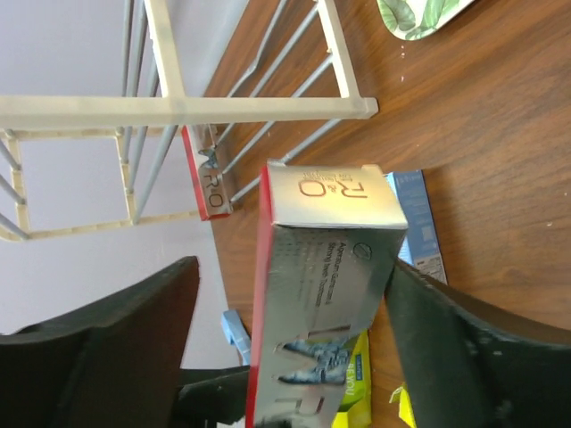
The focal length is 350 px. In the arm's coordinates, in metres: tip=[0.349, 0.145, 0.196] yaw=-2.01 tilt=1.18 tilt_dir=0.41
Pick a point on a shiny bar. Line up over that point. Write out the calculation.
Shiny bar: pixel (169, 133)
Spot straight below the gripper: (526, 218)
Gap right in the image: about -0.175 m
Gap up in the image: about 0.057 m
Image right, in the arm's axes = (cos(yaw), sin(yaw)) = (cos(-2.01), sin(-2.01)) = (-0.425, -0.905)
Image up, in the arm's axes = (-sin(yaw), cos(yaw)) = (0.905, -0.425)
Move = gap right * image right + gap up * image up = -0.175 * (-0.425, -0.905) + 0.057 * (0.905, -0.425) = (0.126, 0.134) m
New position = tip + move = (0.349, 0.145) + (0.126, 0.134) = (0.475, 0.279) m
Distance to move = sqrt(0.126^2 + 0.134^2) = 0.184 m
Lined up to begin with (within 0.02 m)? 0.184 >= 0.02, so no
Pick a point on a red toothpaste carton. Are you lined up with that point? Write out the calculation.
Red toothpaste carton: pixel (332, 229)
Spot straight below the gripper: (526, 218)
Gap right in the image: about 0.035 m (measured in the arm's xy plane; from this camera angle, the point appears left of the landing spot)
Gap up in the image: about 0.022 m (measured in the arm's xy plane; from this camera angle, the point appears below the landing spot)
Image right, in the arm's axes = (cos(yaw), sin(yaw)) = (cos(-2.01), sin(-2.01)) = (-0.425, -0.905)
Image up, in the arm's axes = (-sin(yaw), cos(yaw)) = (0.905, -0.425)
Move = gap right * image right + gap up * image up = 0.035 * (-0.425, -0.905) + 0.022 * (0.905, -0.425) = (0.005, -0.041) m
New position = tip + move = (0.349, 0.145) + (0.005, -0.041) = (0.354, 0.104) m
Distance to move = sqrt(0.005^2 + (-0.041)^2) = 0.041 m
Lined up (within 0.02 m)? 0.041 >= 0.02, so no
